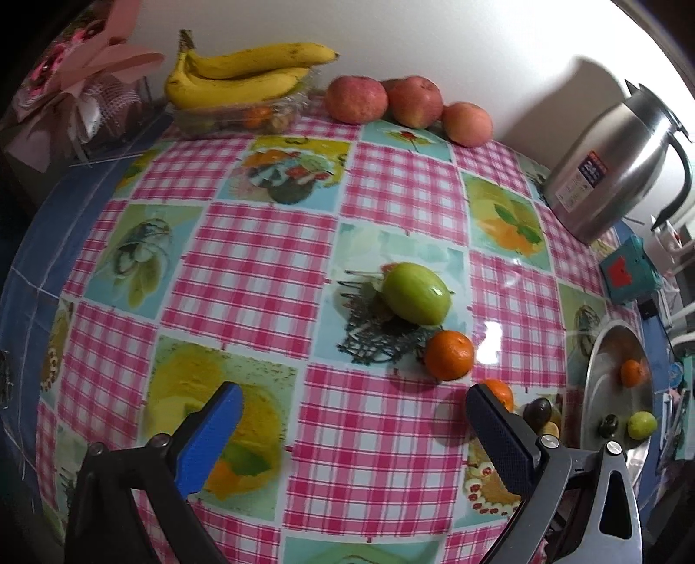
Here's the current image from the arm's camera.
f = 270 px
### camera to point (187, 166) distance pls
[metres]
0.228

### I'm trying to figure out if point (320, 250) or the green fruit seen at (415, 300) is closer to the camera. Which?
green fruit seen at (415, 300)

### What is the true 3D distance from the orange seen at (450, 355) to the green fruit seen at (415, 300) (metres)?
0.043

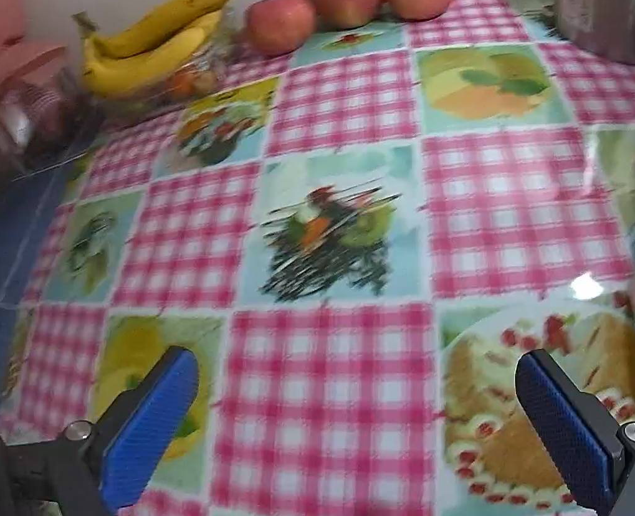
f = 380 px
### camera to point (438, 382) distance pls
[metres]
0.182

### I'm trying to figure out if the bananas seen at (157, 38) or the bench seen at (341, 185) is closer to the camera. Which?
bench

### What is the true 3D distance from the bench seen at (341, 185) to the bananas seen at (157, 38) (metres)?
0.310

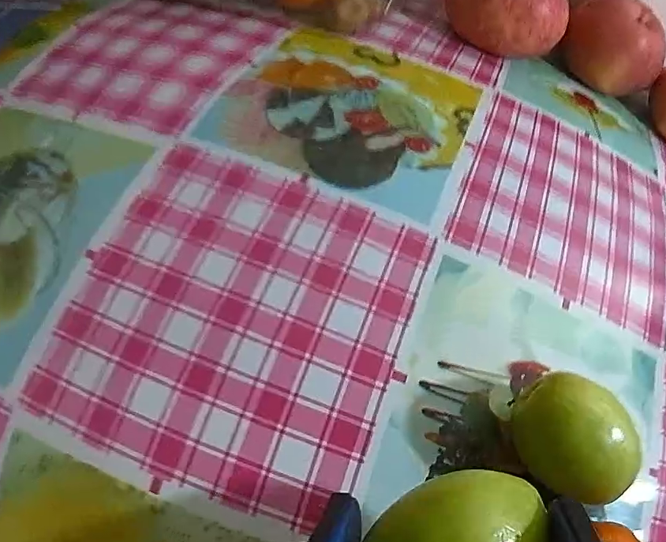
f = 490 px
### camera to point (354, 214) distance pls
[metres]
0.197

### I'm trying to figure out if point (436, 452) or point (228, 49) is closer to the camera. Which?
point (436, 452)

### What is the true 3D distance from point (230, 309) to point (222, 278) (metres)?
0.013

